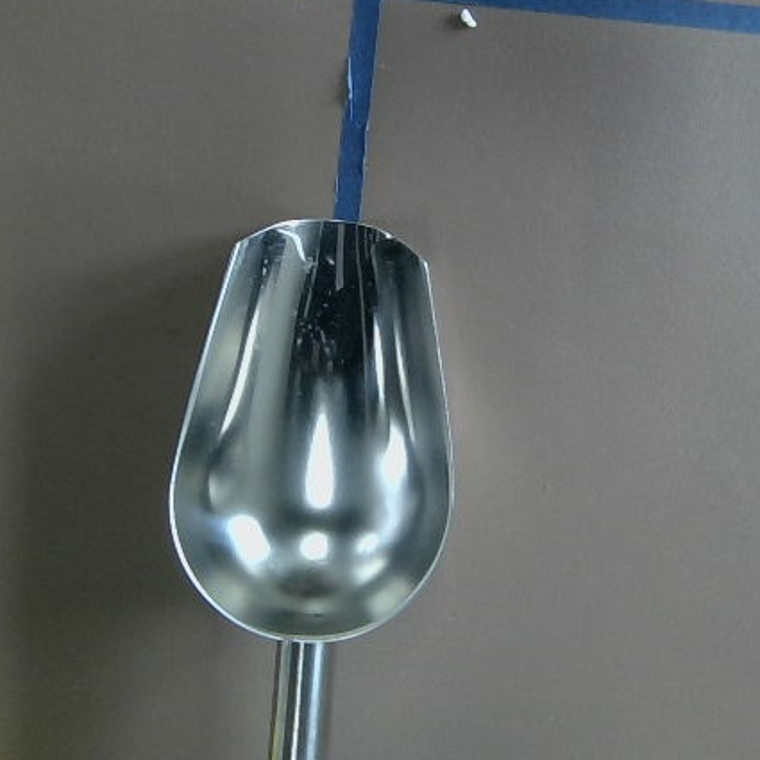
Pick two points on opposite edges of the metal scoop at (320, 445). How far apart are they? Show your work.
Physical size ≈ 16.2 cm
Edge pixels: (277, 663), (364, 226)
Size in the image = sqrt((364 - 277)^2 + (663 - 226)^2) = 446 px
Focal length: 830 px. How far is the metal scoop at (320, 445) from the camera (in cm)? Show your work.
Distance = focal length * physical size / size in the image = 830 * 16.2 / 446 = 30.1 cm
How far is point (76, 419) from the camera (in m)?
0.32
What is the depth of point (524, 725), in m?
0.34
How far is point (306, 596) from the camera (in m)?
0.29
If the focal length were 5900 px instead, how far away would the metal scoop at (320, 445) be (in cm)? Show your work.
Distance = focal length * physical size / size in the image = 5900 * 16.2 / 446 = 214.3 cm
